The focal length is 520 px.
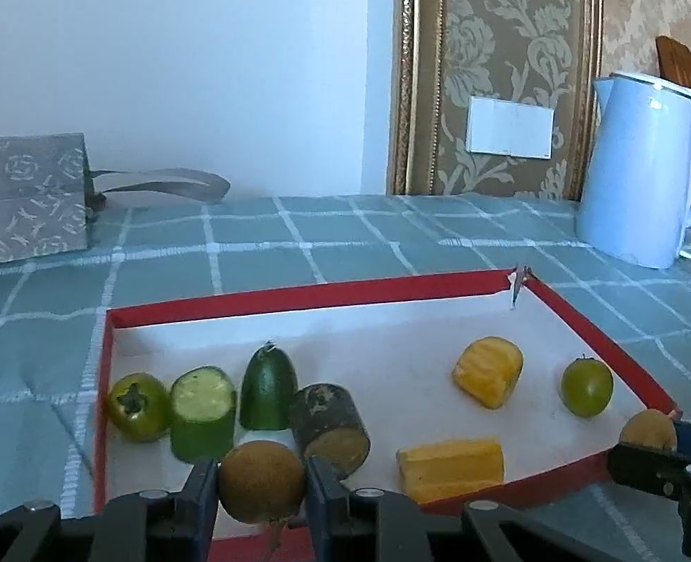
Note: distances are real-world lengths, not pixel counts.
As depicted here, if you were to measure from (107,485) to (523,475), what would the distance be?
21.4 centimetres

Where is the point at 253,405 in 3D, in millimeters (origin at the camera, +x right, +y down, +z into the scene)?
(-47, 63, 261)

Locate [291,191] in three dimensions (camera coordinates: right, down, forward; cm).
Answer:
(-8.6, -14.6, 84.7)

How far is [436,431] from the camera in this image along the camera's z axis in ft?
0.93

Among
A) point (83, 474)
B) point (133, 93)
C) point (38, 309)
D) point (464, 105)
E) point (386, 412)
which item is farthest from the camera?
point (464, 105)

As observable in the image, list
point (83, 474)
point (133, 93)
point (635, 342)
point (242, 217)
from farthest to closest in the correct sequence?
point (133, 93) > point (242, 217) > point (635, 342) > point (83, 474)

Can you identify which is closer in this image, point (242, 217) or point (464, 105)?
point (242, 217)

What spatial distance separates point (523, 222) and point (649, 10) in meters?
0.69

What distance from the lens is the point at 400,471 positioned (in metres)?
0.23

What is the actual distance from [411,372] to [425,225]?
1.018 ft

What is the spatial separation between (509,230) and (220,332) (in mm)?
429

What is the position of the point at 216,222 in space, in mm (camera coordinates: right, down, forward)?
(-141, -66, 567)

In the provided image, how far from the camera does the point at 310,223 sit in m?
0.58

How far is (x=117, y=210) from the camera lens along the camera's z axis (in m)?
0.59

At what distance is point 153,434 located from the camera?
240 mm

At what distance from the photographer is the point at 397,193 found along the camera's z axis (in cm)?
79.0

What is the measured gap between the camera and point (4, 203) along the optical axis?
42.7 centimetres

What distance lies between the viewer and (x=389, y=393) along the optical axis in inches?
12.29

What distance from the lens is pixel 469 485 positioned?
0.22m

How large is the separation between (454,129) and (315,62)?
23.7 centimetres

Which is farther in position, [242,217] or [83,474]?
[242,217]

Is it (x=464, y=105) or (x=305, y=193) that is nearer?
(x=464, y=105)

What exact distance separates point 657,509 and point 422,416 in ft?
0.50
